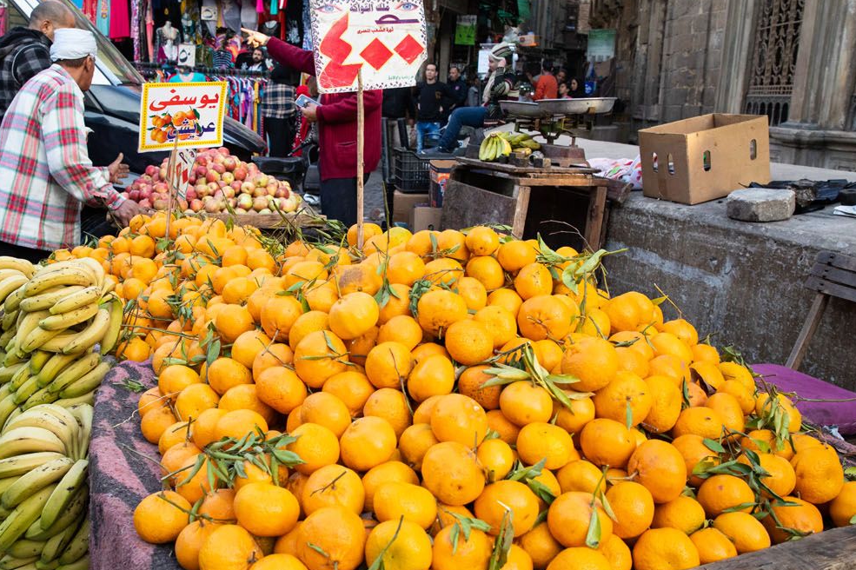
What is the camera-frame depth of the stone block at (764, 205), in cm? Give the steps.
Edges: (725, 205), (795, 205)
Actual size across the line of sight ≈ 41.0 cm
Apparent size = 795 - 725 = 70 px
Focal length ≈ 700 px
Distance = focal length × actual size / apparent size = 700 × 41.0 / 70 = 410.0 cm
